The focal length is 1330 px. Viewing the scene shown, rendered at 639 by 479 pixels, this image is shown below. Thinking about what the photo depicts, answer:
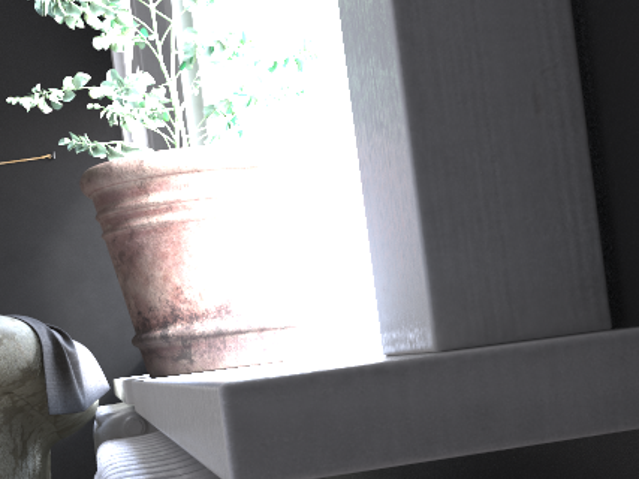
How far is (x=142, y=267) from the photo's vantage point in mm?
2119

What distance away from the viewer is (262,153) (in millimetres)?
2101

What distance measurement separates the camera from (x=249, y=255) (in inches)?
82.9

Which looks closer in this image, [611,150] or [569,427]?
[569,427]

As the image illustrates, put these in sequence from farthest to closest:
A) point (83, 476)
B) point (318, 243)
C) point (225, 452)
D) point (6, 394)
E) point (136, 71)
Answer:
1. point (83, 476)
2. point (136, 71)
3. point (6, 394)
4. point (318, 243)
5. point (225, 452)

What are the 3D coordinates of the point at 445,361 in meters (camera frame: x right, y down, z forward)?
(0.08, 0.08, 0.84)

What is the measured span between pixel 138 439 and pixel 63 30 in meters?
5.72

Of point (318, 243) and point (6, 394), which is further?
point (6, 394)

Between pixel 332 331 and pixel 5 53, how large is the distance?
5.33 meters

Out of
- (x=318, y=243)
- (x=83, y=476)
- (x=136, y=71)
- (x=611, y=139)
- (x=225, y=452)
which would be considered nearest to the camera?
(x=225, y=452)

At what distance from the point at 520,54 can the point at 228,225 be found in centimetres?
118

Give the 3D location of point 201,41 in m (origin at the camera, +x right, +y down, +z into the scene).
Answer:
(-0.18, -0.30, 2.12)

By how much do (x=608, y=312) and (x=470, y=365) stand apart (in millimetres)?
151

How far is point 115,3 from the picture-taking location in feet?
7.51

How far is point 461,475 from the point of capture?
4.66 feet

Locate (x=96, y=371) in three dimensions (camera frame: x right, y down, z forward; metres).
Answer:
(-0.65, 0.39, 3.96)

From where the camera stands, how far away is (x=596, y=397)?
0.86 metres

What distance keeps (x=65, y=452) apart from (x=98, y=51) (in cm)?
221

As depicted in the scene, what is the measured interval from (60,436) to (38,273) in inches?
128

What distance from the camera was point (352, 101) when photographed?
3.60 ft

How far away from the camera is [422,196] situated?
93 cm

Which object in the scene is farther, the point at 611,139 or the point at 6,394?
the point at 6,394

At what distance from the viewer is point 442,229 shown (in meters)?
0.93
